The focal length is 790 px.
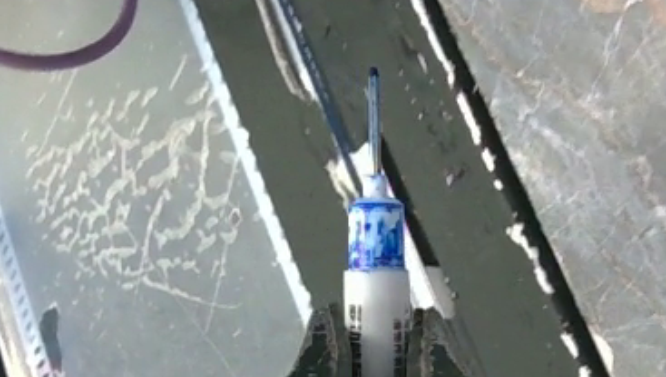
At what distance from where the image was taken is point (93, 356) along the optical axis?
523 mm

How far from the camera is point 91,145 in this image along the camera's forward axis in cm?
48.0

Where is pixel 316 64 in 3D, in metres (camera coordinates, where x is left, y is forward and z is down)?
(0.006, 0.305, -0.047)

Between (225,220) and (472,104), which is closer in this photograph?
(472,104)

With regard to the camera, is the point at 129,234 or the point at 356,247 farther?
the point at 129,234

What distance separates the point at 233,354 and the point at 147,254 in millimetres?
91

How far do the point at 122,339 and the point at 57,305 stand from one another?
0.107m

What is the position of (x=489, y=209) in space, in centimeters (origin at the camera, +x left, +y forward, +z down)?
(-5.0, 24.8, 0.7)

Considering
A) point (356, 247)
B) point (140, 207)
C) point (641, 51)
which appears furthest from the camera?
point (140, 207)

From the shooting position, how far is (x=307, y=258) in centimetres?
32.2

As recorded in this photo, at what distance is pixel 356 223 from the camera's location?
129 millimetres

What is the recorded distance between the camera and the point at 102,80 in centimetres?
45.5

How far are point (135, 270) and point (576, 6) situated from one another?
31.6cm

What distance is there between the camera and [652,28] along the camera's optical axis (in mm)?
197

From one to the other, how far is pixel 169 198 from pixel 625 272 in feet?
0.851

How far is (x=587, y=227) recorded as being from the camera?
219 millimetres

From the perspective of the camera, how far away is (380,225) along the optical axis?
127mm

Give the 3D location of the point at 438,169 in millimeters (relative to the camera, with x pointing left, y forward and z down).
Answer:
(-36, 263, -6)

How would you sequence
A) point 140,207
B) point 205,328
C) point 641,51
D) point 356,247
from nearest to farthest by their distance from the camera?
point 356,247
point 641,51
point 205,328
point 140,207

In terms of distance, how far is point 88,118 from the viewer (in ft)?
1.568

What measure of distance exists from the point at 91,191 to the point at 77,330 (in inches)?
4.38

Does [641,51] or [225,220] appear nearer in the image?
[641,51]

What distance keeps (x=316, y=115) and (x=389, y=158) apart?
0.130ft
